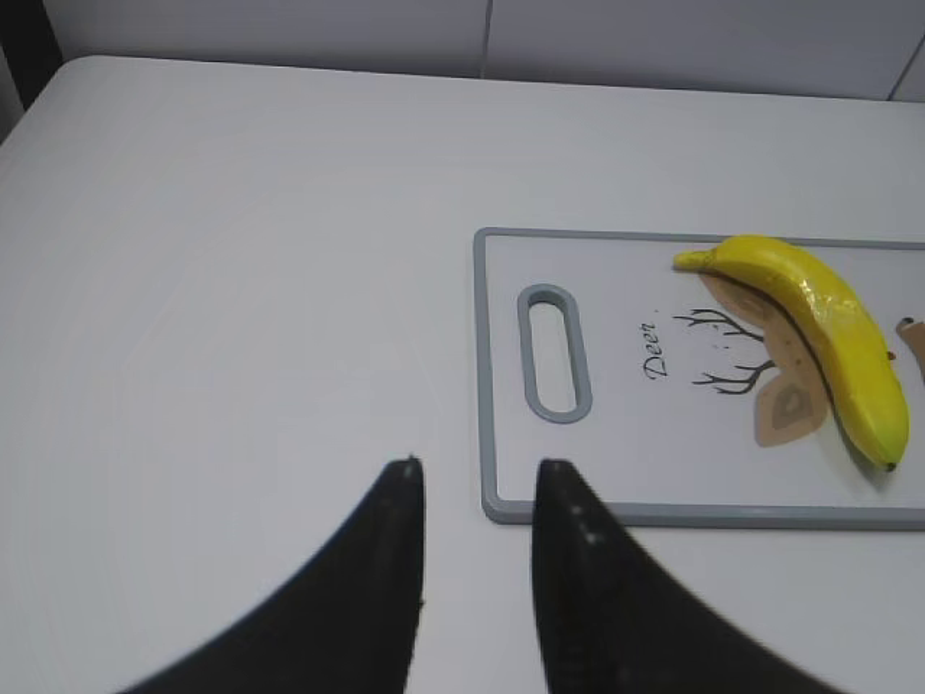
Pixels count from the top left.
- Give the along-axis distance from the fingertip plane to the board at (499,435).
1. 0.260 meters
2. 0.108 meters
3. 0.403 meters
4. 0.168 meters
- 1
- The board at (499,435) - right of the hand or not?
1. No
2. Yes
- 2
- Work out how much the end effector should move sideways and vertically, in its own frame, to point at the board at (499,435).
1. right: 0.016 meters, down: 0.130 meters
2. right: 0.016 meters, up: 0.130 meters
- 1
